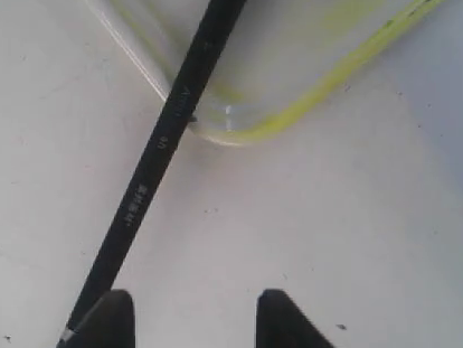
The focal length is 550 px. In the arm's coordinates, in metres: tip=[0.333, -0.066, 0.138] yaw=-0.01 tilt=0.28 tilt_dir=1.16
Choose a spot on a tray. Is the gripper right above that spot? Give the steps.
Tray: pixel (330, 1)
Spot straight below the gripper: (161, 229)
Offset right in the picture ≈ 0.071 m
Offset up in the picture ≈ 0.096 m
Picture right, in the arm's axes = (cos(yaw), sin(yaw)) = (cos(-0.01), sin(-0.01)) = (1.000, -0.010)
Picture up, in the arm's axes = (-sin(yaw), cos(yaw)) = (0.010, 1.000)
Move = offset right × picture right + offset up × picture up = 0.071 × (1.000, -0.010) + 0.096 × (0.010, 1.000) = (0.072, 0.095) m
Target = tip + move = (0.333, -0.066) + (0.072, 0.095) = (0.405, 0.029) m
Length of the move = √(0.072² + 0.095²) = 0.119 m
Lined up (within 0.02 m)? 0.119 ≥ 0.02, so no
